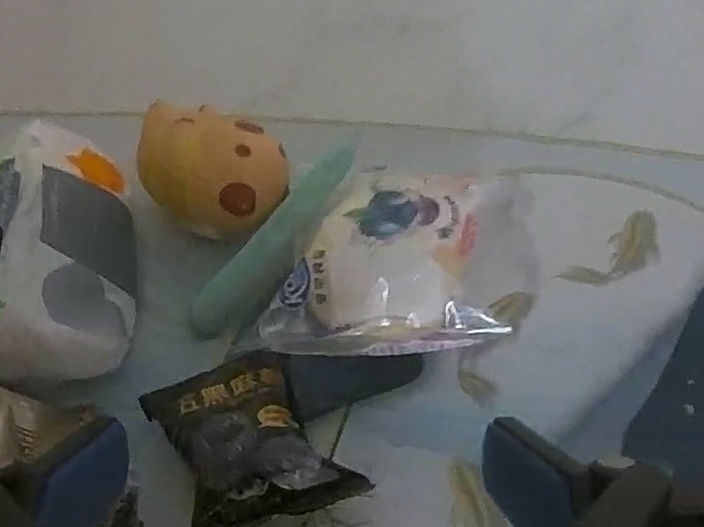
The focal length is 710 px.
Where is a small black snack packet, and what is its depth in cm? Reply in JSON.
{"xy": [253, 451], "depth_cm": 20.1}
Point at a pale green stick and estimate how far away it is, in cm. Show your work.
Position in the image: (277, 242)
Edges: (200, 337), (354, 157)
Size in pixels = sqrt((354 - 200)^2 + (337 - 157)^2) = 237 px
Physical size ≈ 9.0 cm
Depth = focal length * physical size / size in pixels = 710 * 9.0 / 237 = 27.0 cm
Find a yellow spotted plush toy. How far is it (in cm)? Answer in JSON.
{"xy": [211, 175], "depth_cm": 26.5}
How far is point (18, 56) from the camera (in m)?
0.45
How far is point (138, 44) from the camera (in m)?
0.42
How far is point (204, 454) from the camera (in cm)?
20.2
